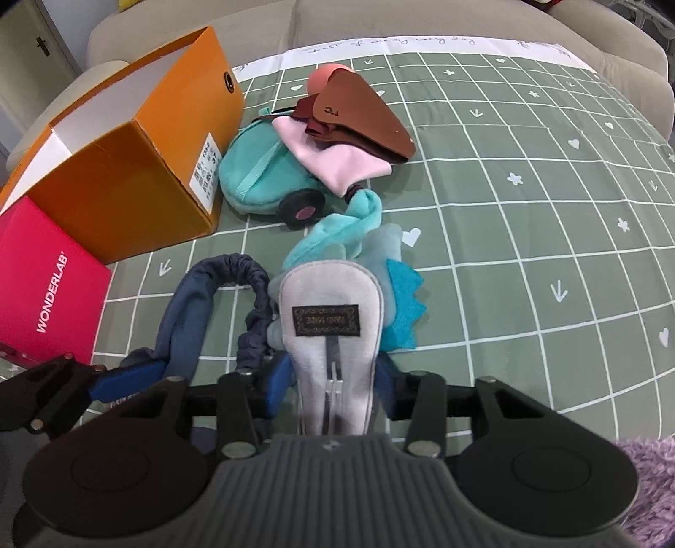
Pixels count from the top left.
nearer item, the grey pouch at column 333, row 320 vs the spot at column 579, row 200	The grey pouch at column 333, row 320.
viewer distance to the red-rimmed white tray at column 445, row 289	Red-rimmed white tray not visible.
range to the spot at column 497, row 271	18.0 centimetres.
